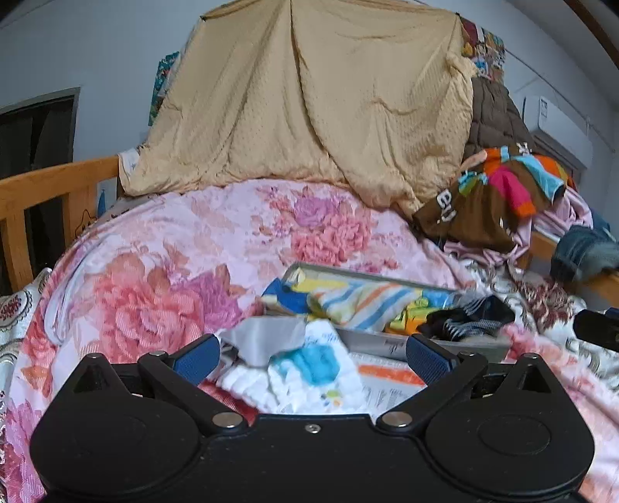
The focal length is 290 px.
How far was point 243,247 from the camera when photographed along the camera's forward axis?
0.614m

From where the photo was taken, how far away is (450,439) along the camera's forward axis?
0.049 m

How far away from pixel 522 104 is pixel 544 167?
45.92 inches

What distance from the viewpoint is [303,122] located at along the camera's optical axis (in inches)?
37.21

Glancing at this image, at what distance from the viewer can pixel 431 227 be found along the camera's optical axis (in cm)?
80.1

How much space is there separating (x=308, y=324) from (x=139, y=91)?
1384mm

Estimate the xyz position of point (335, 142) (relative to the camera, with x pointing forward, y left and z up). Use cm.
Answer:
(93.4, -7.8, 42.7)

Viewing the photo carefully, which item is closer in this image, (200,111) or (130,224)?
(130,224)

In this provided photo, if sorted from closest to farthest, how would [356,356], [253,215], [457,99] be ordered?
[356,356]
[253,215]
[457,99]

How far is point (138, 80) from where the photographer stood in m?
0.964

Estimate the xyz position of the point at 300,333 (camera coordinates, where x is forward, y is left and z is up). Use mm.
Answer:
(273, 13, -64)

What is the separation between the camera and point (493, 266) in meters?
0.643

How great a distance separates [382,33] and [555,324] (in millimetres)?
1342

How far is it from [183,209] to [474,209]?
0.724 meters

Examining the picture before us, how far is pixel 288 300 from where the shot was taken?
44.8cm

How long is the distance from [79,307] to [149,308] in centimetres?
8.4

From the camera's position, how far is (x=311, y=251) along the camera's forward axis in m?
0.698

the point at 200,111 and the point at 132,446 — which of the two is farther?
the point at 200,111

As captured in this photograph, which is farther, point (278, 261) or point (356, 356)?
point (278, 261)

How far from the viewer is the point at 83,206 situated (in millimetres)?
466

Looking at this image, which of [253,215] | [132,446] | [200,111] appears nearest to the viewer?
[132,446]

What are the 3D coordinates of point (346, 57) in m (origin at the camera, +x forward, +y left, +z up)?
(0.990, -0.142, 0.887)

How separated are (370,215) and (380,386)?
635 mm
